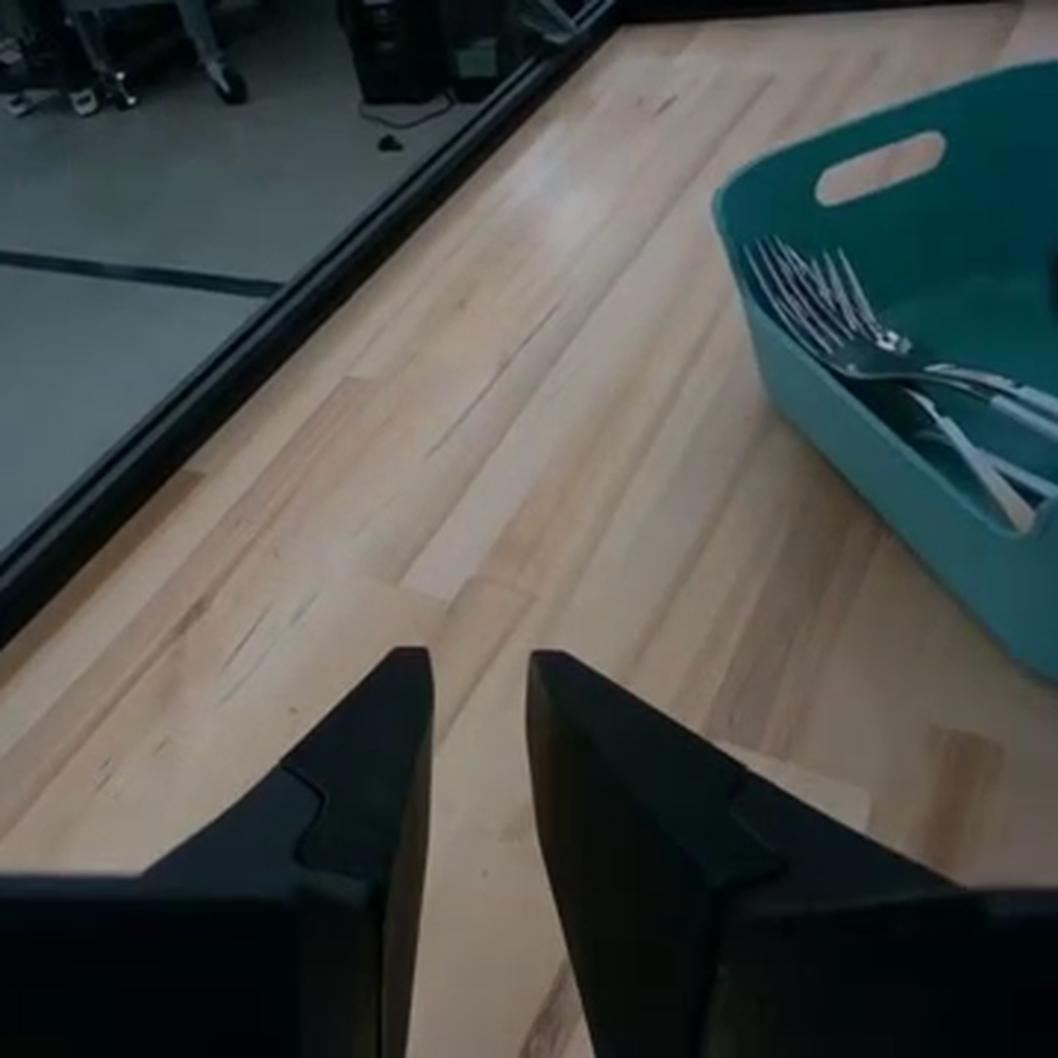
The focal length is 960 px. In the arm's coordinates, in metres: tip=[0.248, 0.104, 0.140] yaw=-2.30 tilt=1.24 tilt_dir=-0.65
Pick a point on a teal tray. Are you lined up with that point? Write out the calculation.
Teal tray: at (988, 559)
Spot straight below the gripper: below the image
Error right in the image ≈ 0.117 m
Error up in the image ≈ 0.110 m
Image right, in the arm's axes = (cos(yaw), sin(yaw)) = (cos(-2.30), sin(-2.30)) = (-0.666, -0.746)
Image up, in the arm's axes = (-sin(yaw), cos(yaw)) = (0.746, -0.666)
Move = error right · image right + error up · image up = 0.117 · (-0.666, -0.746) + 0.110 · (0.746, -0.666) = (0.004, -0.161) m
New position = tip + move = (0.248, 0.104) + (0.004, -0.161) = (0.252, -0.057) m
Length of the move = √(0.004² + (-0.161)²) = 0.161 m
Lined up (within 0.02 m)? 0.161 ≥ 0.02, so no
